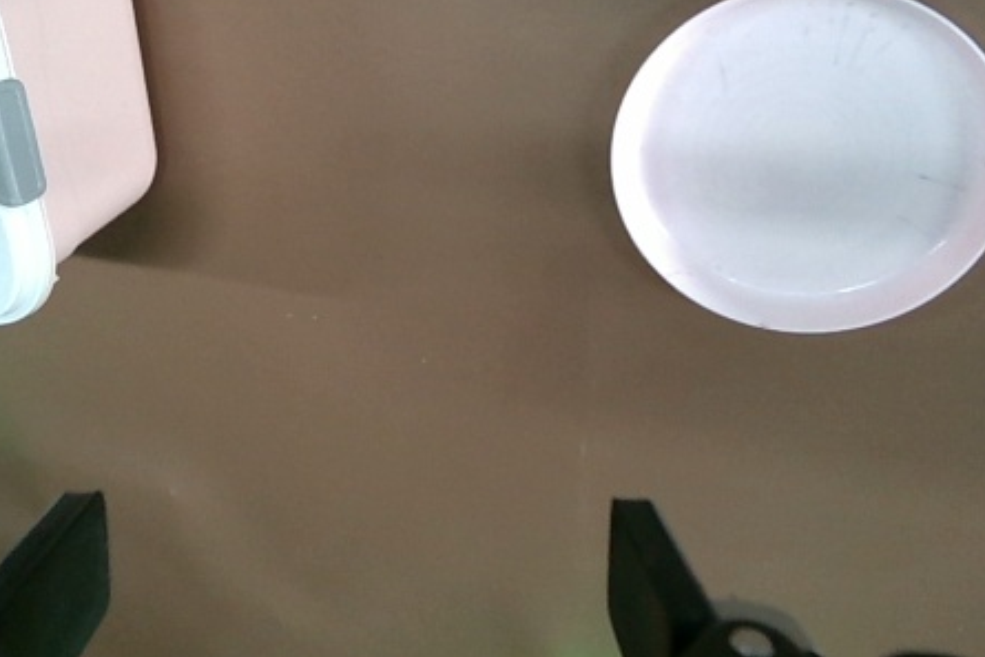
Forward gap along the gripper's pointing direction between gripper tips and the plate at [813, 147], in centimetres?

Ignoring sideways offset, the plate at [813, 147] is ahead of the fingertips along the approach axis by 27.2 cm.

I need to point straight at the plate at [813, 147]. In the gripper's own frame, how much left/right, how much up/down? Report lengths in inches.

The in-plane displacement from the gripper axis to the plate at [813, 147] amounts to 8.2 in right and 2.3 in up.

